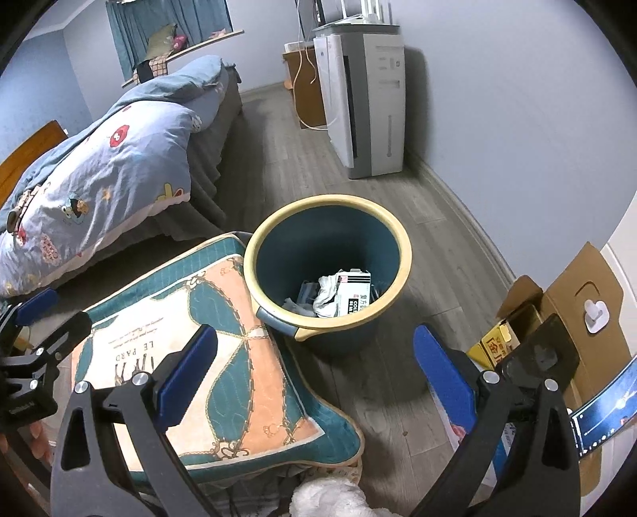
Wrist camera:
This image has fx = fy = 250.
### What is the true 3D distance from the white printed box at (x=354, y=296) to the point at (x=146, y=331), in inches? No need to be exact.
I get 16 inches.

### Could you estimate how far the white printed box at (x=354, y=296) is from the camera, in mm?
Somewhere near 474 millimetres.

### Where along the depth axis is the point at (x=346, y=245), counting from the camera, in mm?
Its depth is about 509 millimetres.

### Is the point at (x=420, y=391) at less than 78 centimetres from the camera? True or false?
true

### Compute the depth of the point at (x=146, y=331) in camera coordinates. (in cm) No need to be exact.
The camera is 36 centimetres from the point at (x=146, y=331).

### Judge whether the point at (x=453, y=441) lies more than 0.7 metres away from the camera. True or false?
false

